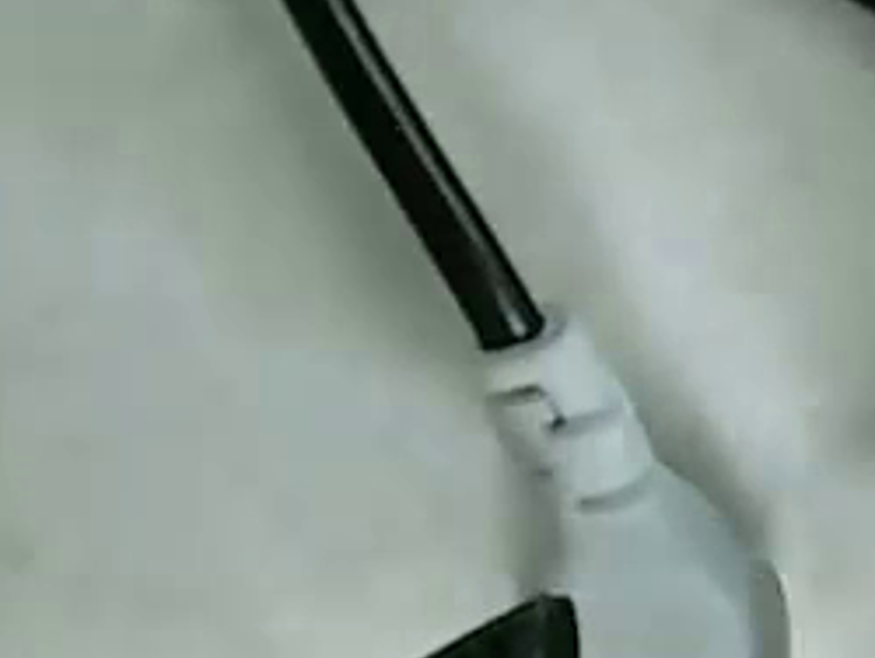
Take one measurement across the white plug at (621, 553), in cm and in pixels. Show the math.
Actual span ≈ 1.6 cm
Edge pixels: (549, 575), (727, 521)
Span in the image = sqrt((727 - 549)^2 + (575 - 521)^2) = 186 px
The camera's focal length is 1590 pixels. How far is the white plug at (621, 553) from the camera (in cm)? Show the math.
Distance = focal length * actual span / span in the image = 1590 * 1.6 / 186 = 13.7 cm
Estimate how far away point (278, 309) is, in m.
0.13
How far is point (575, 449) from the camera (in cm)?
12.7
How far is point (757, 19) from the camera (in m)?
0.12
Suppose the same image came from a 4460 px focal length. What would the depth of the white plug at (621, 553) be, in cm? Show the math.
Distance = focal length * actual span / span in the image = 4460 * 1.6 / 186 = 38.4 cm
